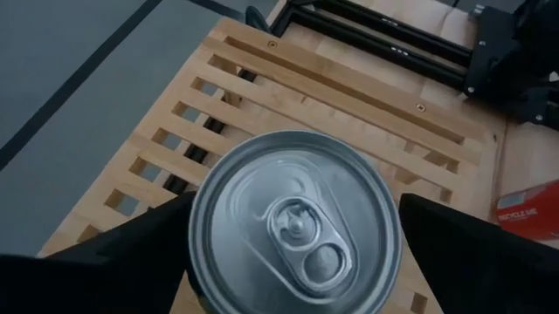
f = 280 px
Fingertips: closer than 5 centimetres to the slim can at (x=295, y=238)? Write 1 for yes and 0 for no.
1
